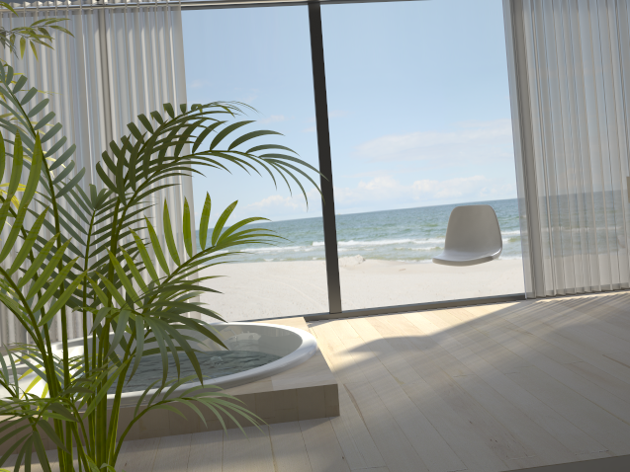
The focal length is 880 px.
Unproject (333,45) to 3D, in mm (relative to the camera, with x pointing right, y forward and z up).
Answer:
(336, 15774, 3476)

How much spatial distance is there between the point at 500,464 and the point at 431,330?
7.44 feet

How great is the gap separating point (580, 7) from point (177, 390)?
3.79m

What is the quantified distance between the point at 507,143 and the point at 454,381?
12.4 meters

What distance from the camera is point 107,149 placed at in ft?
17.8

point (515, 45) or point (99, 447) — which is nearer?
point (99, 447)

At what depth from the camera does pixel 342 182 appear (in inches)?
628

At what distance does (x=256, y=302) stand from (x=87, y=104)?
35.5 ft

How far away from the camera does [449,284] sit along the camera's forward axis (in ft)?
52.6

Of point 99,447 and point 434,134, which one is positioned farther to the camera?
point 434,134

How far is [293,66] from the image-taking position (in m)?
15.8

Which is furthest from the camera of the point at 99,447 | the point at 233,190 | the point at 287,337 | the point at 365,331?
the point at 233,190

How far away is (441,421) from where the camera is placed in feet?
10.9

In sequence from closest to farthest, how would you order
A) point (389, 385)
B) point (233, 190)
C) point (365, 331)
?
point (389, 385), point (365, 331), point (233, 190)

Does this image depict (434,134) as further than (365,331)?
Yes

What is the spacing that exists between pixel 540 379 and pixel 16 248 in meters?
3.21

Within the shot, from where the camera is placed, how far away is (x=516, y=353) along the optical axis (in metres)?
4.32

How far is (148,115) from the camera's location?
5428mm

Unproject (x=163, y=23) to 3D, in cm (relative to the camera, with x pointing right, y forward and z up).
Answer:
(-94, 541, 133)

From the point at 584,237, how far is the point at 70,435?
4437mm

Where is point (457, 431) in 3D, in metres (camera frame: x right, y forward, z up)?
(0.51, 3.19, -0.69)

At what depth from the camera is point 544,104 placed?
5666 mm

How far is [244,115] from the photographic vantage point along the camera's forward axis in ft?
51.6
